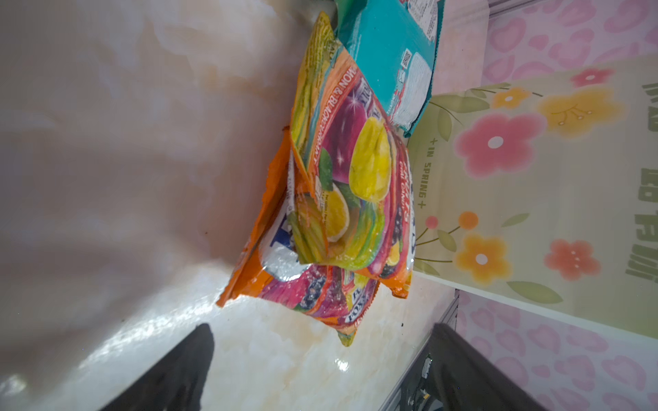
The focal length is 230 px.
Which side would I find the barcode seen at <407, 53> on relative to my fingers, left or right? Right.
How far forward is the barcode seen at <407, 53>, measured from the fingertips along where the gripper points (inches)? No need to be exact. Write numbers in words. Seven inches.
